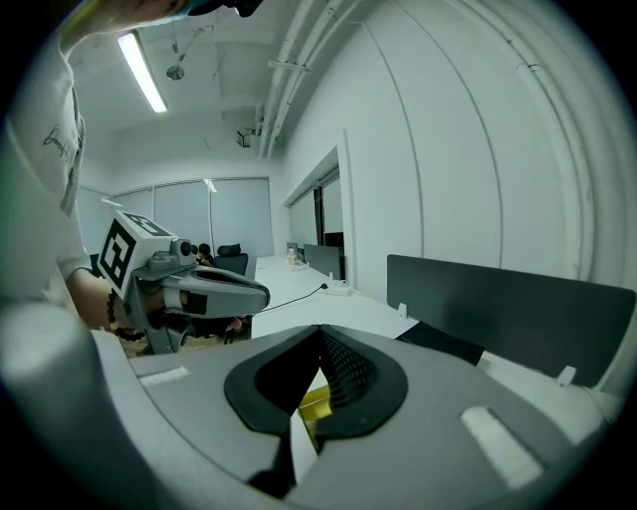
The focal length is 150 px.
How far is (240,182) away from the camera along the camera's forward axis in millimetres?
2668

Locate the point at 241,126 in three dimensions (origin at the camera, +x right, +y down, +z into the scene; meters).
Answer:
(-1.702, -2.743, 2.476)

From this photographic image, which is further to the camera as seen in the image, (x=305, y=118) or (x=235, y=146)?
(x=235, y=146)

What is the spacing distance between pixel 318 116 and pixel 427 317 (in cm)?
188.9

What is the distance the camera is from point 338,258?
3.359 ft

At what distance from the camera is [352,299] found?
30.74 inches

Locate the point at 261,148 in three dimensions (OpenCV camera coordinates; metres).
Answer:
(-1.128, -1.994, 2.464)

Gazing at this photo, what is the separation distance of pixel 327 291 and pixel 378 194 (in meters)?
0.62

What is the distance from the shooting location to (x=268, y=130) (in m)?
1.99

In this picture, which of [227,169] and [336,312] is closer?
[336,312]

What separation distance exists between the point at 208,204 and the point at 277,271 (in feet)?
7.25

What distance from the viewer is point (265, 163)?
2806mm

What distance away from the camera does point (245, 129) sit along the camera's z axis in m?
2.31

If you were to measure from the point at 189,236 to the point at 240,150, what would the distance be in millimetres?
2010

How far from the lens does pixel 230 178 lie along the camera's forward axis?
2.58 metres

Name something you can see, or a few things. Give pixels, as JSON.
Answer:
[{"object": "ceiling strip light", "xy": [142, 72]}]

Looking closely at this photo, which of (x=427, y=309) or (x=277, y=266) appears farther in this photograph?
(x=277, y=266)

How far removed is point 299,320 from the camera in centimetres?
61.5
